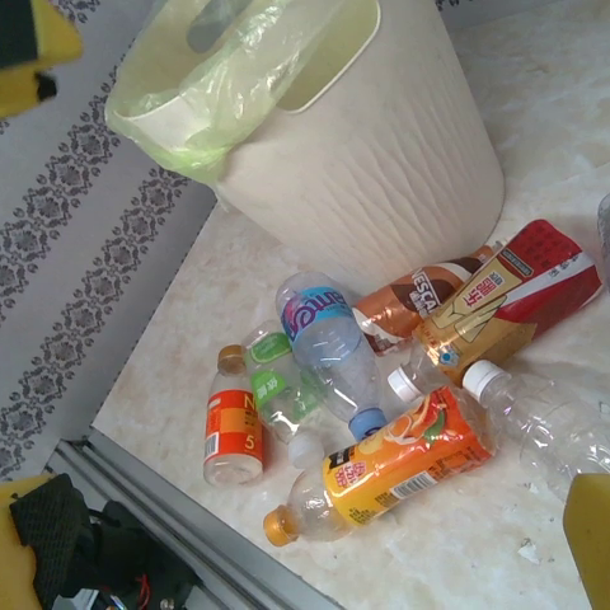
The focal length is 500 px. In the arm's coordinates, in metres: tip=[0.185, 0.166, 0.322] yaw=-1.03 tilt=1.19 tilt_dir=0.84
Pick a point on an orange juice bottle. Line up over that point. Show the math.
Orange juice bottle: at (440, 439)
Going straight down, the gripper lands: right of the image
Error right in the image ≈ -0.073 m
Error up in the image ≈ 0.112 m
Image right, in the arm's axes = (cos(yaw), sin(yaw)) = (cos(-1.03), sin(-1.03)) = (0.515, -0.857)
Image up, in the arm's axes = (-sin(yaw), cos(yaw)) = (0.857, 0.515)
Move = error right · image right + error up · image up = -0.073 · (0.515, -0.857) + 0.112 · (0.857, 0.515) = (0.058, 0.120) m
New position = tip + move = (0.185, 0.166) + (0.058, 0.120) = (0.243, 0.286) m
Length of the move = √(0.058² + 0.120²) = 0.133 m
Lined up to begin with (within 0.02 m)? 0.133 ≥ 0.02, so no
